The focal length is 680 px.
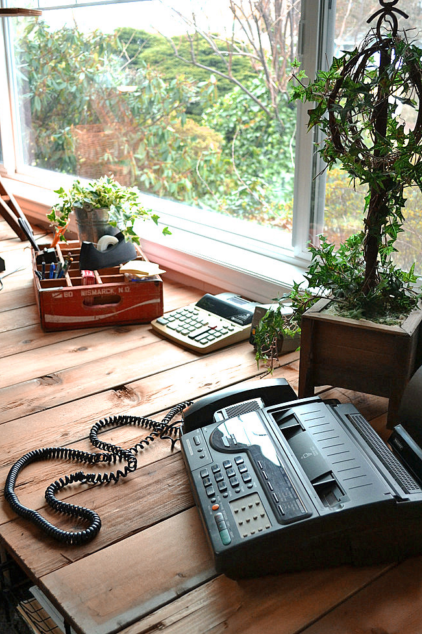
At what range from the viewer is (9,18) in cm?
311

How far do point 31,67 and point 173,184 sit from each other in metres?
1.09

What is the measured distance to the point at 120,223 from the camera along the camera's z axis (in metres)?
2.04

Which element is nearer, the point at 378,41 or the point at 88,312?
the point at 378,41

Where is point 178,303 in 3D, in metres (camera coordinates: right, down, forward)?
(-0.09, -0.04, 1.96)

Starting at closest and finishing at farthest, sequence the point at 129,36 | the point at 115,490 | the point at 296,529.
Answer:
the point at 296,529 < the point at 115,490 < the point at 129,36

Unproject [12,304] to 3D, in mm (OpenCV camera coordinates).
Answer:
(-574, -34, 1978)

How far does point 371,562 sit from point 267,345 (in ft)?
2.19

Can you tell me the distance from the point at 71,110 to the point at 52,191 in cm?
35

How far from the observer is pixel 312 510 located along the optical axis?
90 cm

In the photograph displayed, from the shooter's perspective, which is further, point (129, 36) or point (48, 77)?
point (48, 77)

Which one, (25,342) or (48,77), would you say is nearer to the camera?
(25,342)

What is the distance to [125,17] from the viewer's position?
2.43 m

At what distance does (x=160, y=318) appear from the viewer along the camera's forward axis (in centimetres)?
179

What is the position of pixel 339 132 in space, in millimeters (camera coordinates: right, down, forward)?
(234, -333, 1231)

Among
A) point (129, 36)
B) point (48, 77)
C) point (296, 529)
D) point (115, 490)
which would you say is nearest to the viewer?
point (296, 529)

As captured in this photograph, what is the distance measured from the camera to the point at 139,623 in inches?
33.5

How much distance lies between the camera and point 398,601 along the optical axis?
0.88 metres

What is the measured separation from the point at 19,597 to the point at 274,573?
0.75 metres

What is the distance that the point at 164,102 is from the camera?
236 centimetres

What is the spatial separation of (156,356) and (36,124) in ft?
6.09

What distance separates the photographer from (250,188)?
2.18 metres

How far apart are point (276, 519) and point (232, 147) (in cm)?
155
